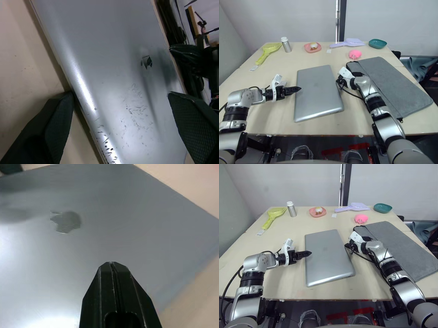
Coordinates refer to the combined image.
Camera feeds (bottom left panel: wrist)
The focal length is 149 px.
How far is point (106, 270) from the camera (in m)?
0.077
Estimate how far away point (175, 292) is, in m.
0.115
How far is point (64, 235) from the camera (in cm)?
13.5
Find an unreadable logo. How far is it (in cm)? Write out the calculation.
Pixel: (65, 222)
Opposite edges: (54, 222), (81, 222)
Size in pixels = 81 - 54 = 27 px
Actual size: about 2.7 cm
Depth = focal length * actual size / size in pixels = 149 * 2.7 / 27 = 14.9 cm
